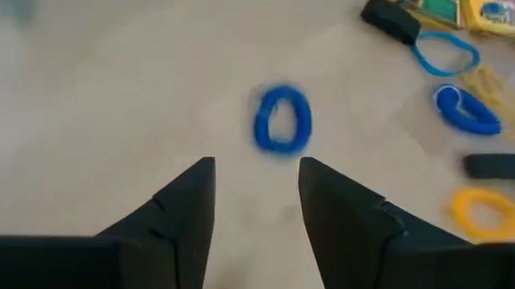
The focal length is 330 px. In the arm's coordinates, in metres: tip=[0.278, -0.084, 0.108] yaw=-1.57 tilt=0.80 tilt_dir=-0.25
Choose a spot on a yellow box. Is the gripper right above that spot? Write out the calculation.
Yellow box: at (495, 9)
Going straight down, the gripper lands at: (197, 216)
Error right in the image: about 0.297 m
Error up in the image: about 0.210 m
Image right, in the arm's axes = (cos(yaw), sin(yaw)) = (cos(-1.57), sin(-1.57)) = (0.001, -1.000)
Image up, in the arm's axes = (-sin(yaw), cos(yaw)) = (1.000, 0.001)
Move = error right * image right + error up * image up = 0.297 * (0.001, -1.000) + 0.210 * (1.000, 0.001) = (0.210, -0.297) m
New position = tip + move = (0.278, -0.084) + (0.210, -0.297) = (0.488, -0.381) m
Length of the move = sqrt(0.210^2 + (-0.297)^2) = 0.364 m
Lined up (within 0.02 m)? 0.364 >= 0.02, so no
